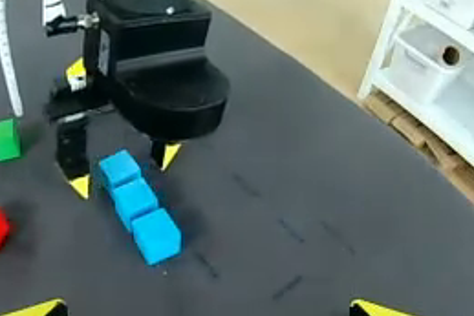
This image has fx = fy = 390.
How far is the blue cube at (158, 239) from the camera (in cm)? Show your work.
Physical span ≈ 4.0 cm
Opposite edges: (147, 213), (167, 259)
Span in pixels = √((167 - 147)² + (259 - 213)²) = 50 px
Distance from the camera = focal length · physical span / span in pixels = 390 · 4.0 / 50 = 31.2 cm
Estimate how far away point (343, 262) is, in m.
0.332
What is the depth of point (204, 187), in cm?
37.4
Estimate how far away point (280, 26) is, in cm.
209.7
